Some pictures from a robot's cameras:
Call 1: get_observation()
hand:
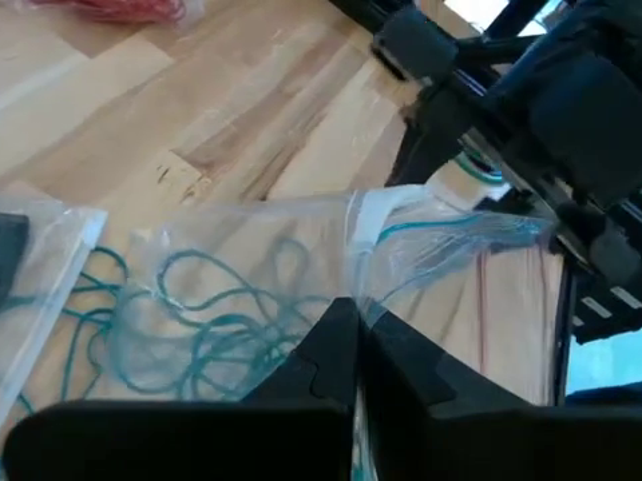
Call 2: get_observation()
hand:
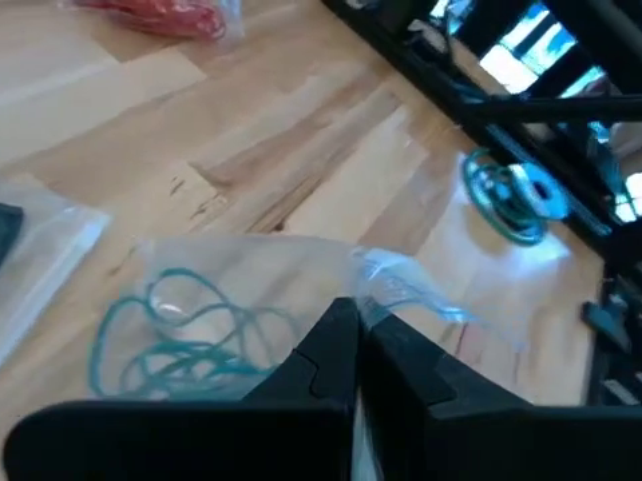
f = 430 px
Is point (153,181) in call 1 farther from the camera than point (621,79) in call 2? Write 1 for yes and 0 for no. 0
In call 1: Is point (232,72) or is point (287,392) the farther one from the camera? Point (232,72)
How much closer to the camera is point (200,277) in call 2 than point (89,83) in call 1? 0.051 m
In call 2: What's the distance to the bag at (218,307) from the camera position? Roughly 0.257 m
